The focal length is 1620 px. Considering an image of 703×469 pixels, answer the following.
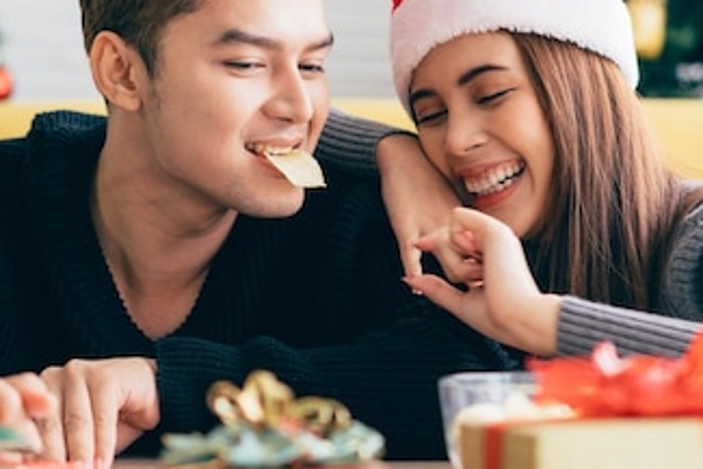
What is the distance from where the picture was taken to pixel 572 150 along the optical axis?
1736mm

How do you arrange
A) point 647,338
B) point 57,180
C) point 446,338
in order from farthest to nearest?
point 57,180 > point 446,338 > point 647,338

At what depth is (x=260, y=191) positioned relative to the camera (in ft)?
5.57

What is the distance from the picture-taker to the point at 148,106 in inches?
71.6

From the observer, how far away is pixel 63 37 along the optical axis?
4527 mm

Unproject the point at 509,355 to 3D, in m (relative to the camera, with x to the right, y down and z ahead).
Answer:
(0.15, 0.12, 1.59)

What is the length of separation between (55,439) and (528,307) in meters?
0.40

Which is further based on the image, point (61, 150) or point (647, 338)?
point (61, 150)

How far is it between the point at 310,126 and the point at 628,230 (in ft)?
1.16

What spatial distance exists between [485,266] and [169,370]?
279 mm

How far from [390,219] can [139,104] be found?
326 millimetres

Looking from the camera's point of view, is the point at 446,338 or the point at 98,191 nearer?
the point at 446,338

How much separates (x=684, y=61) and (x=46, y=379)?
2647 millimetres

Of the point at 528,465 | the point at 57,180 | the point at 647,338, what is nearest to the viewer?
the point at 528,465

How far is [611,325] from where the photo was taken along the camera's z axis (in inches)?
50.5

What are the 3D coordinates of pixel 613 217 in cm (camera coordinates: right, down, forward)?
(28, -2, 173)

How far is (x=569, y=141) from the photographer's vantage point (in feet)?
5.70

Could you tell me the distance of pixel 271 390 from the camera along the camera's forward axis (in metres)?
0.94

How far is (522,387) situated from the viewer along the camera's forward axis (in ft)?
3.51

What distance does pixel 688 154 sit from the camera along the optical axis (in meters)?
3.05

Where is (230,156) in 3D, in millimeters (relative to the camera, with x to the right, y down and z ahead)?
(-127, -82, 1703)

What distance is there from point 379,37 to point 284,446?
12.3 ft

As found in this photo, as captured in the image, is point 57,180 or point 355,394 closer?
point 355,394
